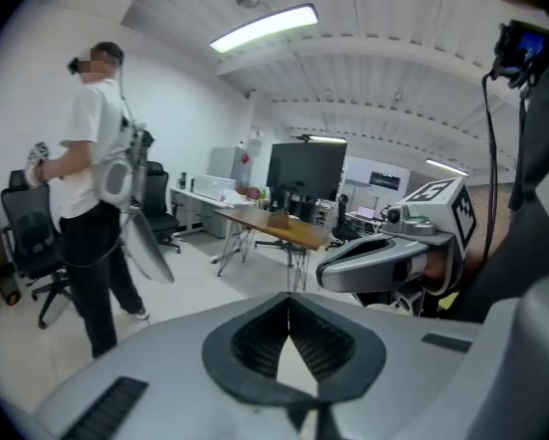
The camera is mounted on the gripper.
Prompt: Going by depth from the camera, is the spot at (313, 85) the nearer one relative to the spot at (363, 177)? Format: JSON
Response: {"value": true}

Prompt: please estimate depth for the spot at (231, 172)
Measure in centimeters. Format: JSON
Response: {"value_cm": 223}

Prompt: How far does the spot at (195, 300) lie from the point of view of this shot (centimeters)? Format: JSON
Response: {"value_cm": 126}

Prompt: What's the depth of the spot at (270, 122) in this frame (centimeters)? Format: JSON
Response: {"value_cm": 318}

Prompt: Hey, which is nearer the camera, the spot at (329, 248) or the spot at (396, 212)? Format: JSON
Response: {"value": "spot at (396, 212)"}

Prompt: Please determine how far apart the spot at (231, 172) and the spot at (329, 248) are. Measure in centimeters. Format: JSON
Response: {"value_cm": 232}

